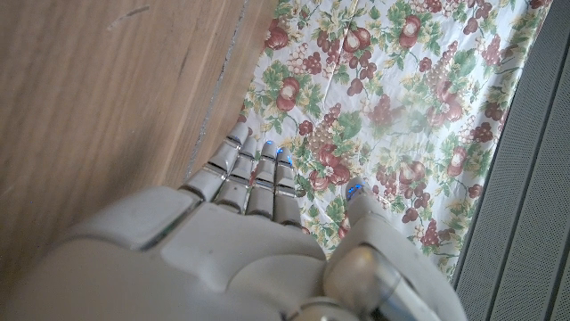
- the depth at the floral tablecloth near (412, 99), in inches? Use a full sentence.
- In this image, the depth of the floral tablecloth near (412, 99) is roughly 24.6 inches.
